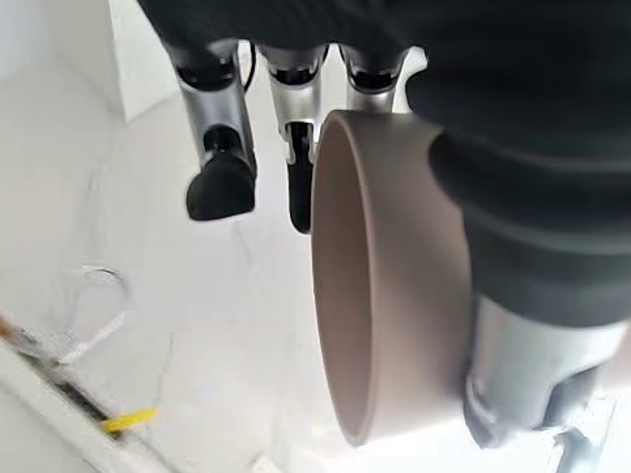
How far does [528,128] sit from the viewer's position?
4.7cm

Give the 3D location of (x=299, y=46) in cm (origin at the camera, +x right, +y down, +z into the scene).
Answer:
(-0.3, -3.9, 8.6)

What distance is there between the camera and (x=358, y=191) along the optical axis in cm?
15.8

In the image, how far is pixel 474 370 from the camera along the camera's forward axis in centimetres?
8.3

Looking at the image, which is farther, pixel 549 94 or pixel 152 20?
pixel 152 20

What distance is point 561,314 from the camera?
59mm

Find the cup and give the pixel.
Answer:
(387, 306)

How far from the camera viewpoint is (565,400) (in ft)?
0.244

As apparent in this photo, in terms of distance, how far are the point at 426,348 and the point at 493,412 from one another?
0.020 m

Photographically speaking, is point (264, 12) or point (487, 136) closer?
point (487, 136)

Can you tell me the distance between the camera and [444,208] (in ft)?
0.293

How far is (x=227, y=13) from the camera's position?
0.078m

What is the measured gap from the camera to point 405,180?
9.4cm

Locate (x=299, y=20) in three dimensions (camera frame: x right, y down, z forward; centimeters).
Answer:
(-0.3, -4.0, 7.6)

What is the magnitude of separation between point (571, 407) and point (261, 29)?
0.325 ft

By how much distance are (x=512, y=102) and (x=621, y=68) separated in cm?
1.1

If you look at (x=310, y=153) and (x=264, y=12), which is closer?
(x=264, y=12)

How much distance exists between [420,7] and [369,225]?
0.046 metres
